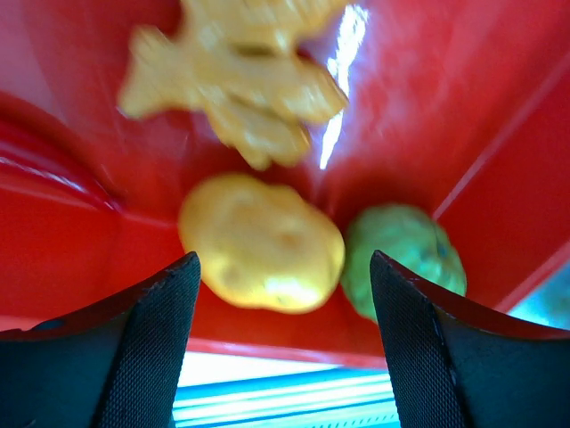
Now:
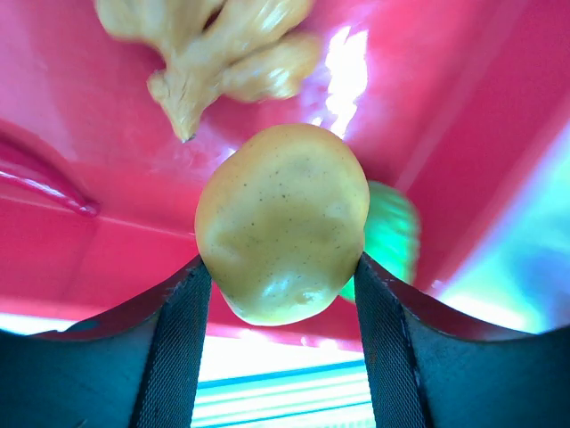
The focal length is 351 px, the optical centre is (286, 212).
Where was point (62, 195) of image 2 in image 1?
[84, 189]
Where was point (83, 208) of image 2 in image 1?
[105, 203]
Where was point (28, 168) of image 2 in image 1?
[46, 156]
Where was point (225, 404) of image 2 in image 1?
[235, 403]
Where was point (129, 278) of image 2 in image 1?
hidden
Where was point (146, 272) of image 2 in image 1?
hidden
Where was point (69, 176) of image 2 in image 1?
[92, 166]
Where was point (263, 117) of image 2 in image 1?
hidden
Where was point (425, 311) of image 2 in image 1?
on the gripper
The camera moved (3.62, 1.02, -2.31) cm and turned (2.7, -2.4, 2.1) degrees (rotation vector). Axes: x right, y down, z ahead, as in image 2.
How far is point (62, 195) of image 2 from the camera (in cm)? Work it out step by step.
In image 1: (84, 189)
Lens distortion: small
With the camera's turn undone = (84, 189) rotated by (-2.7, 2.4, -2.1) degrees = (103, 213)
Shift in x = 103 - 62 = 41 px
Pixels from centre = 103 - 286 = -183 px
Depth = (focal length * move right - pixels from centre * move ahead) / shift = (351 * 3.62 - (-183) * (-2.31)) / 41 = (1270.62 - 422.73) / 41 = 847.89 / 41 = 20.7 cm
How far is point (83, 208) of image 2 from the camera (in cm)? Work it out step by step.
In image 1: (105, 203)
Lens distortion: small
With the camera's turn undone = (105, 203) rotated by (-2.7, 2.4, -2.1) degrees = (123, 226)
Shift in x = 123 - 83 = 40 px
Pixels from centre = 123 - 286 = -163 px
Depth = (focal length * move right - pixels from centre * move ahead) / shift = (351 * 3.62 - (-163) * (-2.31)) / 40 = (1270.62 - 376.53) / 40 = 894.09 / 40 = 22.4 cm
